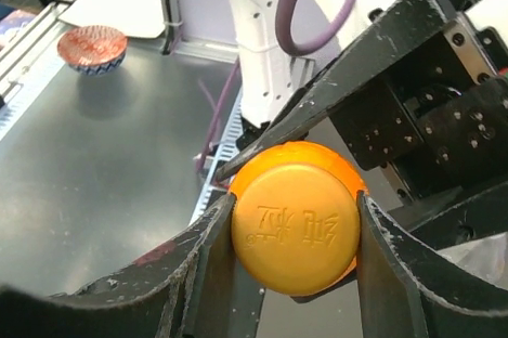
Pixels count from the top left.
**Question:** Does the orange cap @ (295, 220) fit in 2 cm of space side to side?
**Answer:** No

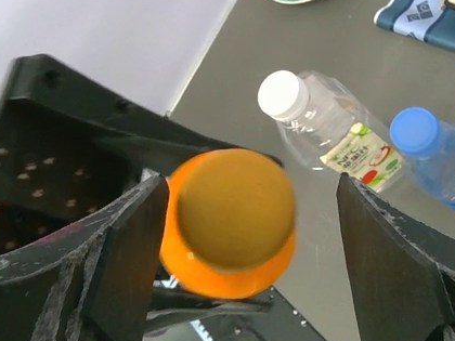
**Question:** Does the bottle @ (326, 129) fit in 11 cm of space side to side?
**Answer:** Yes

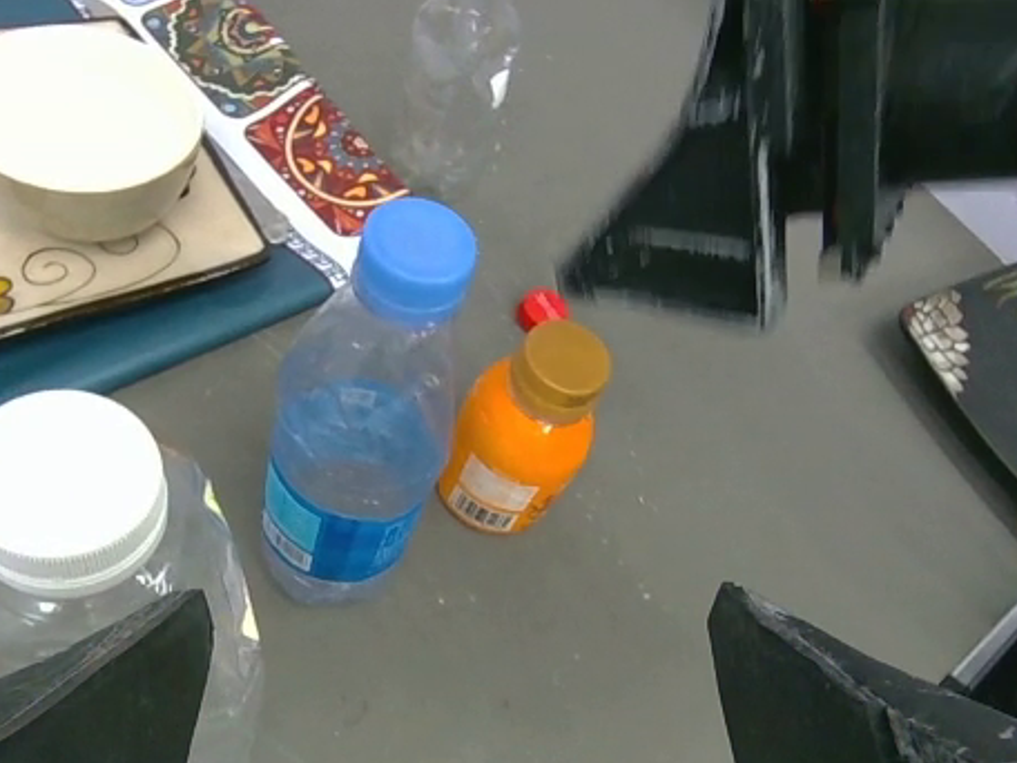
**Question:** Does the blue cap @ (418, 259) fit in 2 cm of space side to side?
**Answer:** No

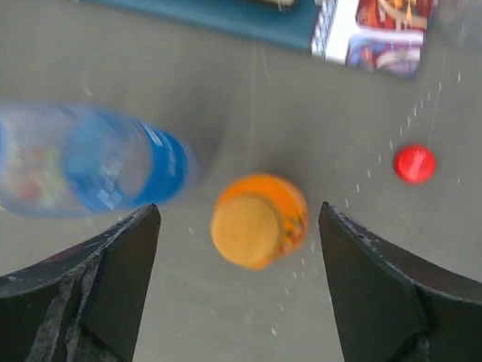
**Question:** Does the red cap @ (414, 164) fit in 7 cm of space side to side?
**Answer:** Yes

